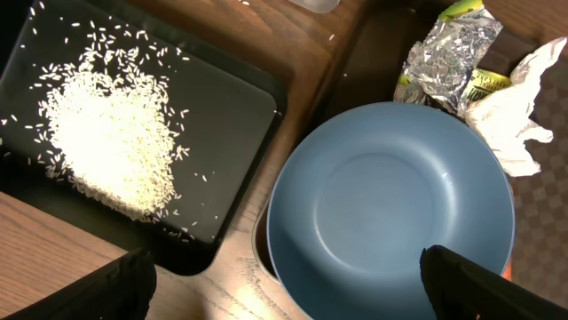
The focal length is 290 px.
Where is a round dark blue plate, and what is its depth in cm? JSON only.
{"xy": [391, 188], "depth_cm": 27.7}
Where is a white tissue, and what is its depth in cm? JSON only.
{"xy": [498, 115], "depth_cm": 24.4}
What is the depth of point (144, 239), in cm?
27.1
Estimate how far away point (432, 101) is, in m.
0.256
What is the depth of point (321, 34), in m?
0.270
